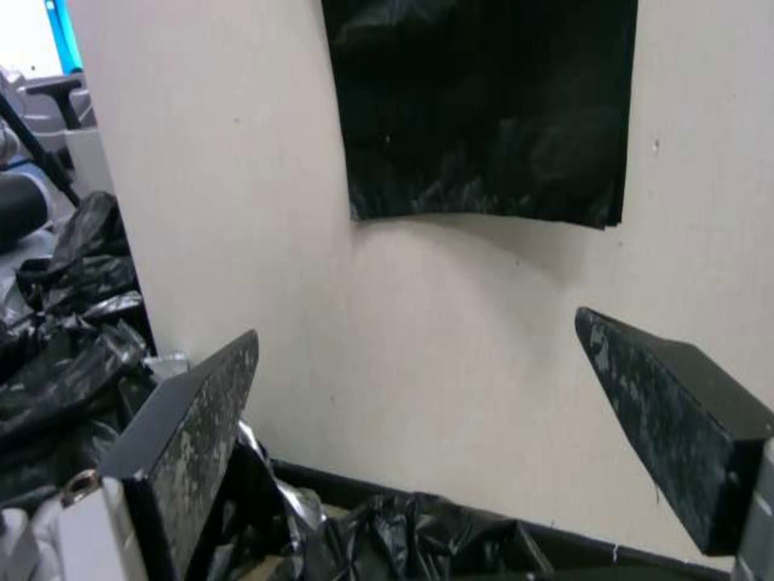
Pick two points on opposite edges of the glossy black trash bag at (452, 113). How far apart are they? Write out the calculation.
True size ≈ 29.6 cm
Edges: (339, 113), (628, 113)
Size in pixels = 628 − 339 = 289 px
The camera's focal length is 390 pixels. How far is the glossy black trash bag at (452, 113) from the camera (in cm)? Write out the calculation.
Distance from the camera = focal length × true size / size in pixels = 390 × 29.6 / 289 = 39.9 cm
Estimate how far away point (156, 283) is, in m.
0.68
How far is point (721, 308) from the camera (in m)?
0.39
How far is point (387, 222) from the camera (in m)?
0.49
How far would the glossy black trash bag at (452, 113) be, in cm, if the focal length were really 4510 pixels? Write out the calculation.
Distance from the camera = focal length × true size / size in pixels = 4510 × 29.6 / 289 = 461.9 cm
